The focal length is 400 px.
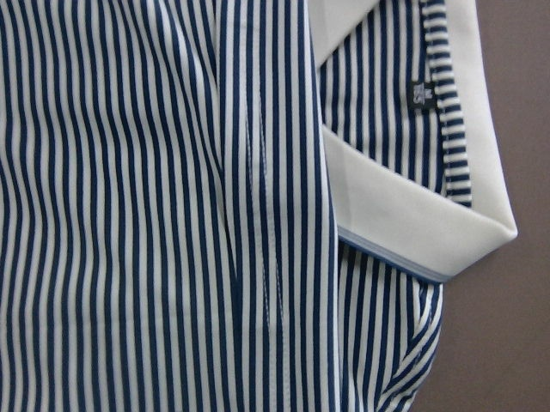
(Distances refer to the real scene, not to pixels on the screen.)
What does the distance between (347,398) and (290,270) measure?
0.063 m

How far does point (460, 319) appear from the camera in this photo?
0.191 m

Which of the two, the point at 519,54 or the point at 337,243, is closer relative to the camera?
the point at 337,243

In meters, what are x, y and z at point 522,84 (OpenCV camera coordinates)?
(0.124, -0.061, 0.199)

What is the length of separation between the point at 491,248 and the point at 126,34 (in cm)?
19.4

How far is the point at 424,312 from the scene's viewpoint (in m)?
0.179

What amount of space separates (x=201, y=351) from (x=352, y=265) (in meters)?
0.079

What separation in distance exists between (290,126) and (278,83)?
0.021 m

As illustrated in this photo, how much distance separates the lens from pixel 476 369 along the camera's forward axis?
19.0 cm

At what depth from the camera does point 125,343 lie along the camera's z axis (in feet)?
0.579

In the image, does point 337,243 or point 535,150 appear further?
point 535,150

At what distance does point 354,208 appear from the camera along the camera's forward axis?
18.5 centimetres

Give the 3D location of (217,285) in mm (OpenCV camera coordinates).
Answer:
(-26, 37, 181)

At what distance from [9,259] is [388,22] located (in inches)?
8.20

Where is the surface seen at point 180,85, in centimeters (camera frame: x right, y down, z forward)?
(-4.3, -5.4, 18.0)

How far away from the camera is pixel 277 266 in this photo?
18.0cm

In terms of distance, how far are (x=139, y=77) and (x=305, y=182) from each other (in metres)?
0.090

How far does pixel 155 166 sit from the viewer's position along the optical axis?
18.4 cm

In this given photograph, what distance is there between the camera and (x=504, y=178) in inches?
7.72

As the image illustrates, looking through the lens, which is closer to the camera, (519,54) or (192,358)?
(192,358)

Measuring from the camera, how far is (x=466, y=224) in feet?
0.585
